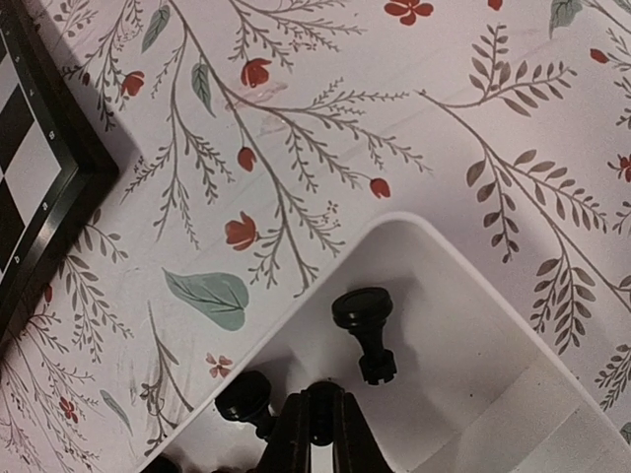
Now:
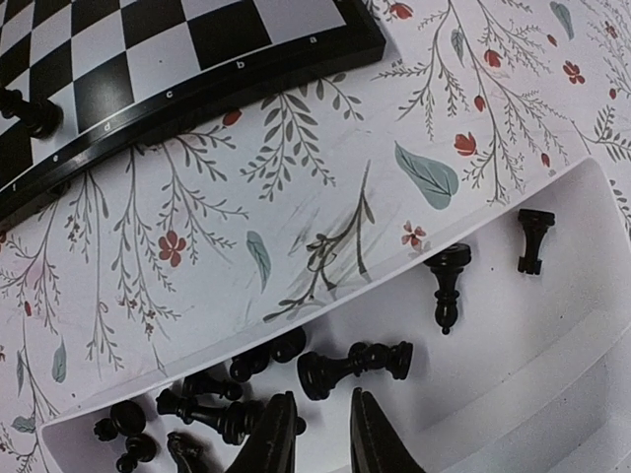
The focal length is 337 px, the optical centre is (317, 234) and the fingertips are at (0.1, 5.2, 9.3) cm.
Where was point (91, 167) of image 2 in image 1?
[2, 356]
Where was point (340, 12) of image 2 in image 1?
[55, 155]
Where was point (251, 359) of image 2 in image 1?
out of view
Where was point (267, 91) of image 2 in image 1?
[57, 258]
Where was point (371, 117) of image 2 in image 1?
[133, 250]
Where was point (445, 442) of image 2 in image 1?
out of view
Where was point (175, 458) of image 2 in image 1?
out of view
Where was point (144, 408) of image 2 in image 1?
out of view
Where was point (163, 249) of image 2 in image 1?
[64, 411]
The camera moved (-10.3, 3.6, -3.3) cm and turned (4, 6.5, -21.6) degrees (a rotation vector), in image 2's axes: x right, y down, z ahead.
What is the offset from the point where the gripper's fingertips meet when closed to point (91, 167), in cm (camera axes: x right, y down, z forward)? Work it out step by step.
Same point in image 1: (2, 356)
Lens distortion: too large to triangulate
Depth: about 12.8 cm
Right of the camera: about -10.3 cm
Down from the camera: about -3.1 cm
From the fingertips = (right, down, depth) - fingertips = (-10.3, -3.1, 12.8) - (0.1, 5.2, 9.3) = (-10.4, -8.3, 3.5) cm
Between the fingers? no
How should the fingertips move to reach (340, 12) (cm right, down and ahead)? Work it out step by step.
Same point in image 1: (55, 155)
Lens distortion: too large to triangulate
Depth: about 12.4 cm
Right of the camera: about 1.0 cm
Down from the camera: about -9.6 cm
From the fingertips = (right, down, depth) - fingertips = (1.0, -9.6, 12.4) - (0.1, 5.2, 9.3) = (0.9, -14.8, 3.1) cm
Between the fingers? no
